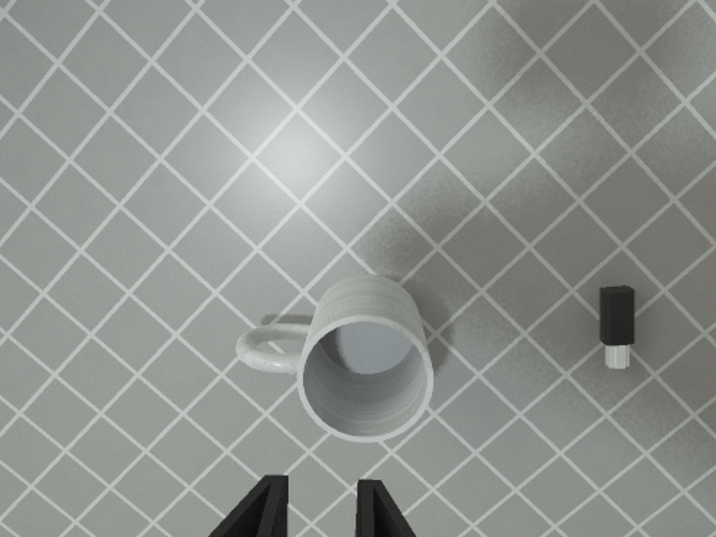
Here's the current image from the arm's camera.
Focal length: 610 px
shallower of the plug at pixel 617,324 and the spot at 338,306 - The spot at 338,306.
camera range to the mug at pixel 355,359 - 374 mm.
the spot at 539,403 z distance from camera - 382 mm.
